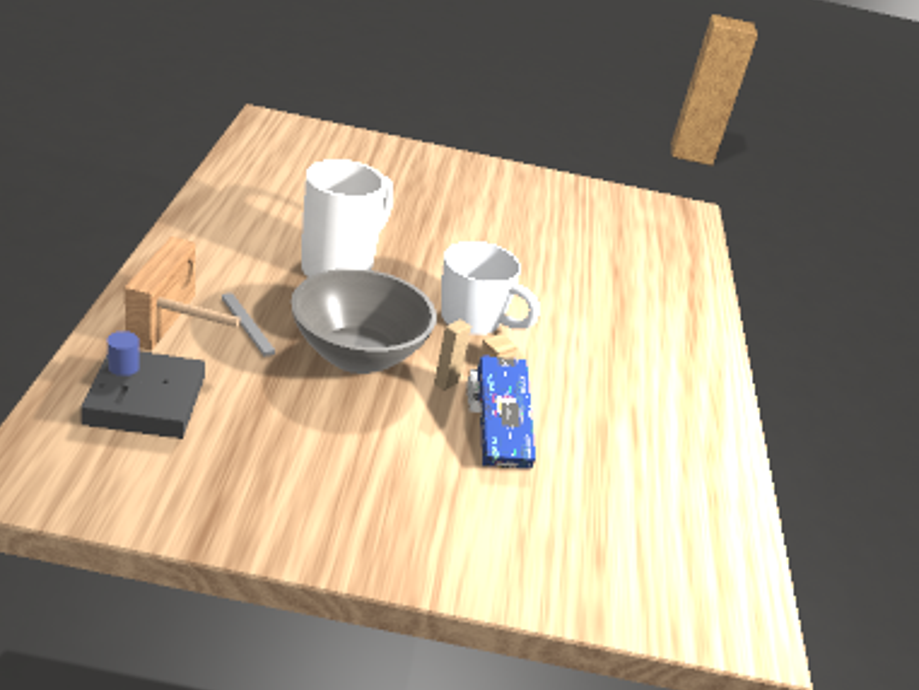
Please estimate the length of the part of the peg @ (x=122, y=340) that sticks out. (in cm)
2.7
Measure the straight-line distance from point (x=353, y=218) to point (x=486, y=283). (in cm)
14.0
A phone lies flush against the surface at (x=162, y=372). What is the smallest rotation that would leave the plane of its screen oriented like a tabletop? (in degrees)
0
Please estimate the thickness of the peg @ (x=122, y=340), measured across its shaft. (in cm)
2.4
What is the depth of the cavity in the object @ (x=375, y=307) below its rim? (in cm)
4.3
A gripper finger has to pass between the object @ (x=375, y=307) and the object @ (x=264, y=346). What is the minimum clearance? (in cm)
3.0
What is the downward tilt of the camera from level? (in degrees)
34
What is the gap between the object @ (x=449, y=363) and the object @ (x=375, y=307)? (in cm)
1.3
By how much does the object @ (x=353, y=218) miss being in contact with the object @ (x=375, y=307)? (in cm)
4.3
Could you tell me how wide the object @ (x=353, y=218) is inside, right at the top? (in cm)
6.9
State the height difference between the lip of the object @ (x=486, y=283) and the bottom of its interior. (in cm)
5.9
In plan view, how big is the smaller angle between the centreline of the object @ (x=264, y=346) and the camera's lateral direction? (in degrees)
57
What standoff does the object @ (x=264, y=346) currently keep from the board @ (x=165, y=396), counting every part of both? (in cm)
5.9
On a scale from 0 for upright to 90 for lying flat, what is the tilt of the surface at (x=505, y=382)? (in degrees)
73
